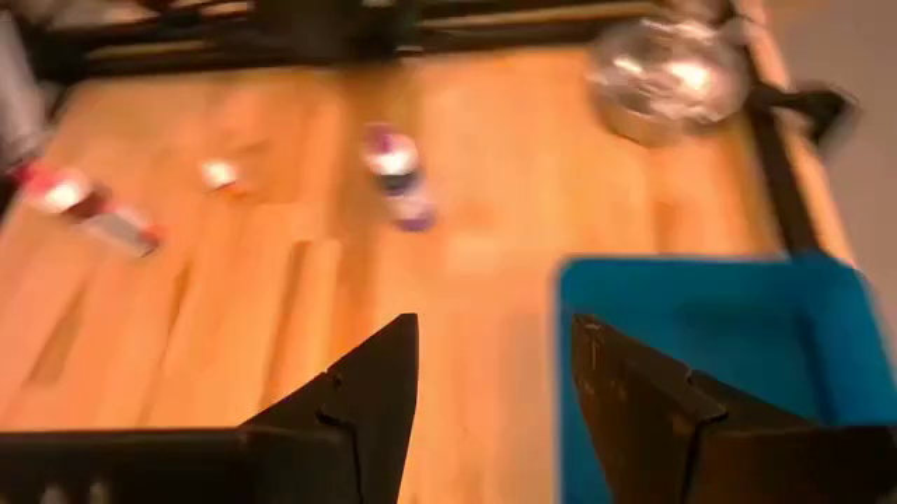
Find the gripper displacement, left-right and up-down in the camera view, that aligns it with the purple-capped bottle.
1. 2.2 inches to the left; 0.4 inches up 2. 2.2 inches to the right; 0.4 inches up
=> 1
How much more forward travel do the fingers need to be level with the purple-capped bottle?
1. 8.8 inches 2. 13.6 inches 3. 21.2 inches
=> 1
